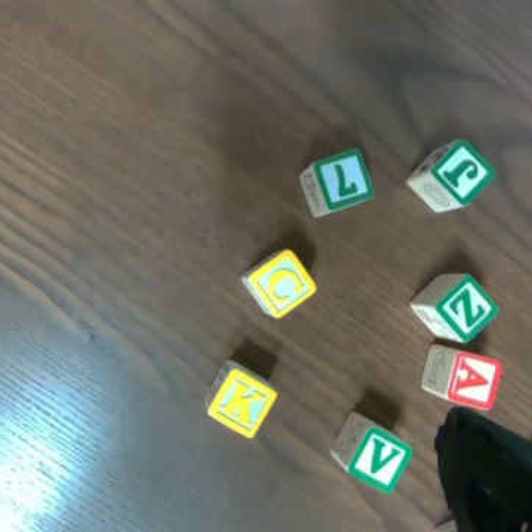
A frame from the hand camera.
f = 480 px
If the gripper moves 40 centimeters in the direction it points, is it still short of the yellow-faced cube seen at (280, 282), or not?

No

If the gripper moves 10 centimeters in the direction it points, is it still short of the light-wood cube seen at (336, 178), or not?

Yes

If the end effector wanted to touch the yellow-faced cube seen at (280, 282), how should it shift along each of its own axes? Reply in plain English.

In the gripper's frame, the offset from the fingertips to the yellow-faced cube seen at (280, 282) is 4.4 centimeters to the right, 5.7 centimeters down and 17.2 centimeters forward.

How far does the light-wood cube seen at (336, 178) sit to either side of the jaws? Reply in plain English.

Seen from the wrist camera, the light-wood cube seen at (336, 178) is offset from the fingertips by 7.7 centimeters to the right.

